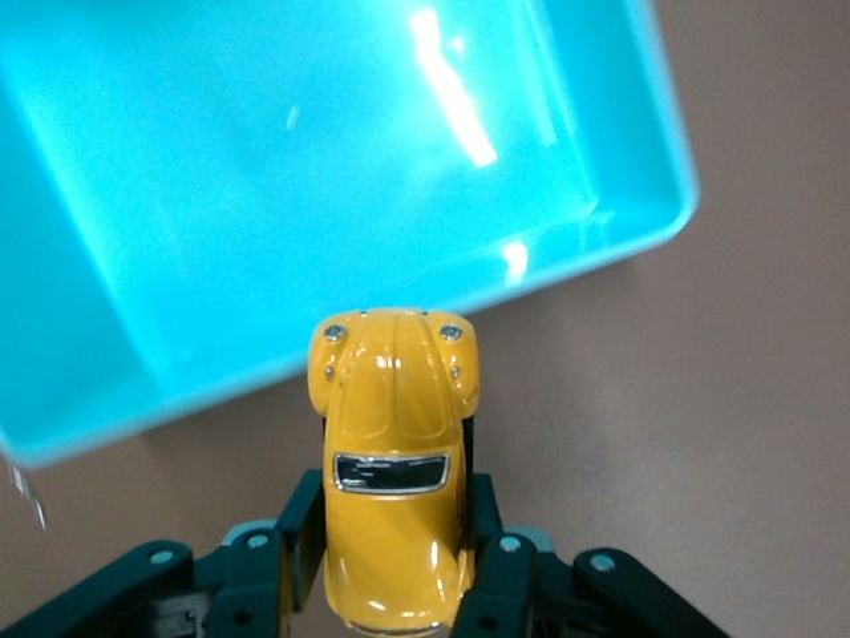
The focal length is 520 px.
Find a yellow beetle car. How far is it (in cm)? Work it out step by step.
Position in the image: (393, 378)
Edge pixels: (323, 473), (466, 473)
Size in pixels = 466 - 323 = 143 px
Real size ≈ 3.8 cm
Depth = focal length × real size / size in pixels = 520 × 3.8 / 143 = 13.8 cm
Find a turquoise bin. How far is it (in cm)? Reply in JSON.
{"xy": [229, 172], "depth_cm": 30.7}
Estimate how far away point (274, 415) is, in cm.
33.6
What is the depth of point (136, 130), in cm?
30.6
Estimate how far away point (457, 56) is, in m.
0.28
